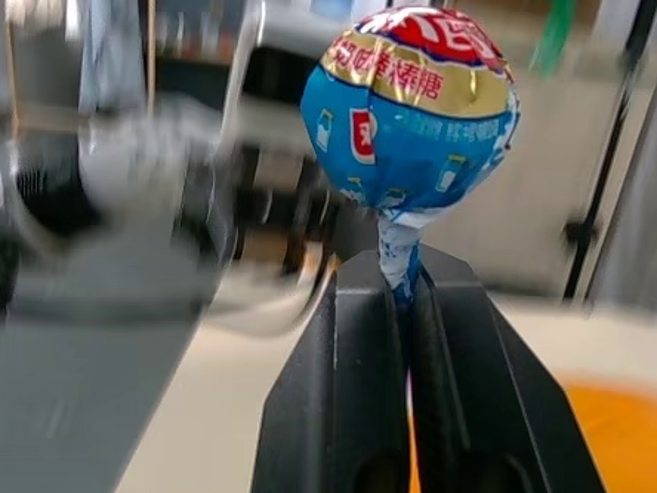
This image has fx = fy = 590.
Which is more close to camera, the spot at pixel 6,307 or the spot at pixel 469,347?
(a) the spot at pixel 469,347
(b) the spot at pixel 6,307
a

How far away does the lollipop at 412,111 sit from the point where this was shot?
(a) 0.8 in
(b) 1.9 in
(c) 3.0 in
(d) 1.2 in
c

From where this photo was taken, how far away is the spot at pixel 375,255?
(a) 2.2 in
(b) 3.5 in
b

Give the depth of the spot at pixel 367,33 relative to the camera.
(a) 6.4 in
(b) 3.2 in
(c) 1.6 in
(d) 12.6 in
b

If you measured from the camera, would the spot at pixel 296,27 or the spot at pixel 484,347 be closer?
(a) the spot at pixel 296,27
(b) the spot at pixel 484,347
b

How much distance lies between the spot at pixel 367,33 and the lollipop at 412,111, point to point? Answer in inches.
0.6 in.

